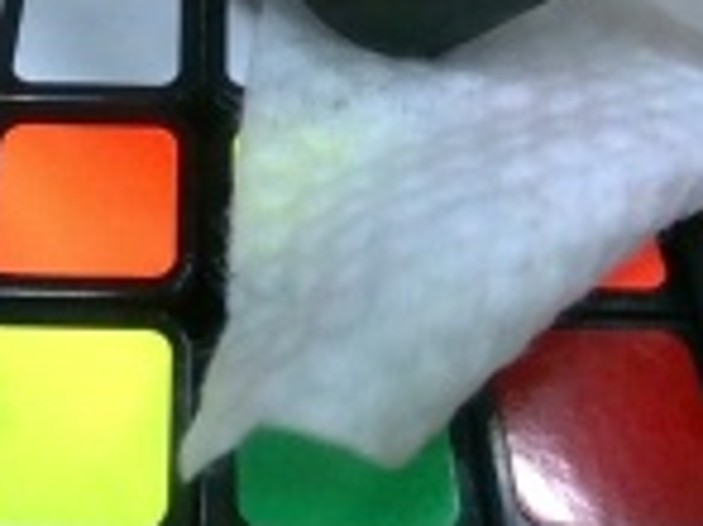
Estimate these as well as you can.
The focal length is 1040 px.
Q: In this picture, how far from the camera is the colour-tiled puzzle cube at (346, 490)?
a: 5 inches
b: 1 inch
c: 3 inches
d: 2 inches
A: c
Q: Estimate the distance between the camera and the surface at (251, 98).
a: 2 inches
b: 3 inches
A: b
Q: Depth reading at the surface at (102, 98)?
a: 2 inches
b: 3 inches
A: b
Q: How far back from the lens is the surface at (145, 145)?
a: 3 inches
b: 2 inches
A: a
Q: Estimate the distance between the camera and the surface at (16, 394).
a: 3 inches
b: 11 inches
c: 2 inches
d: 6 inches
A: a
